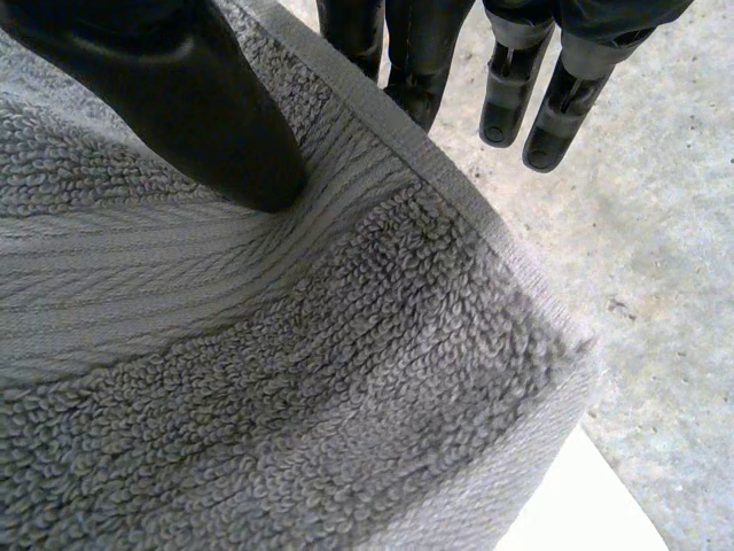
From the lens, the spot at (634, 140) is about 0.443m away.
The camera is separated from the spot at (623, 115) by 0.446m.
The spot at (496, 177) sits 0.508m from the camera.
